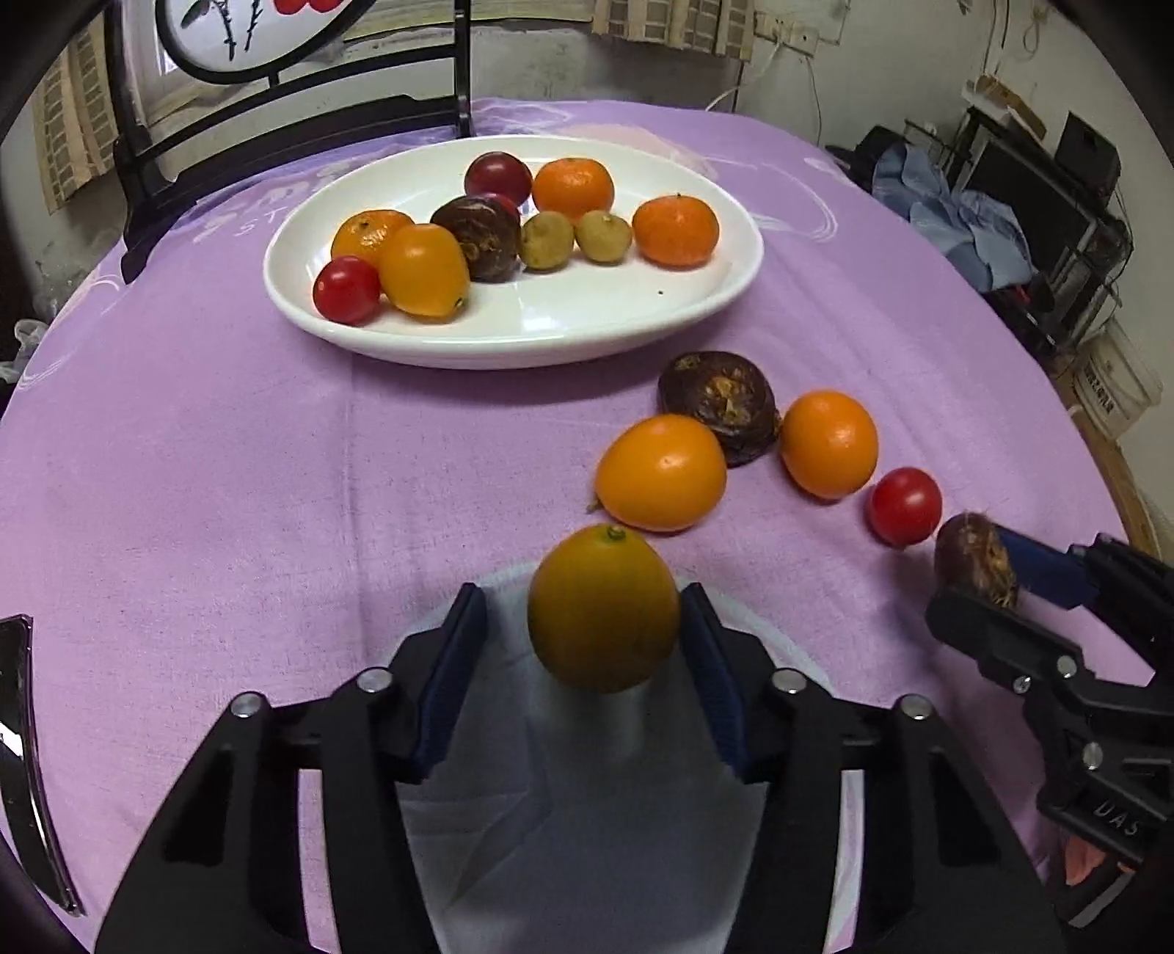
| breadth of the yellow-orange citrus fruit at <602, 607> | 3.7 cm. |
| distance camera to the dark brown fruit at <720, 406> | 14.2 cm. |
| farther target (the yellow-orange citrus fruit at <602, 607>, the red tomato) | The red tomato. |
